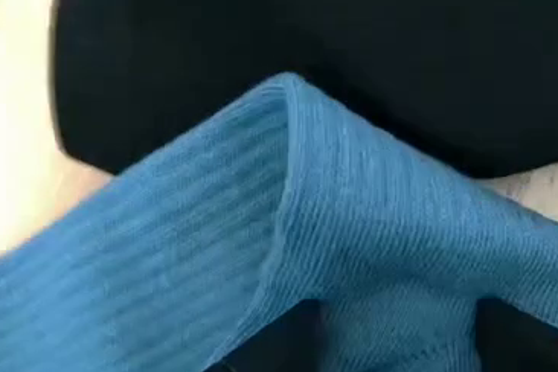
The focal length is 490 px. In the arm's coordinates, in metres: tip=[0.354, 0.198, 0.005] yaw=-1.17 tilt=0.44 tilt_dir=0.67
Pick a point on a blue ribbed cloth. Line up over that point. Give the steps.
Blue ribbed cloth: at (363, 276)
Where the gripper would land: (397, 317)
Offset right in the picture ≈ -0.007 m
Offset up in the picture ≈ 0.009 m
Picture right, in the arm's axes = (cos(yaw), sin(yaw)) = (cos(-1.17), sin(-1.17)) = (0.390, -0.921)
Picture up, in the arm's axes = (-sin(yaw), cos(yaw)) = (0.921, 0.390)
Move = offset right × picture right + offset up × picture up = -0.007 × (0.390, -0.921) + 0.009 × (0.921, 0.390) = (0.006, 0.010) m
Goal = tip + move = (0.354, 0.198) + (0.006, 0.010) = (0.360, 0.208) m
Length of the move = √(0.006² + 0.010²) = 0.012 m
Lined up to begin with (within 0.02 m)? 0.012 < 0.02, so yes
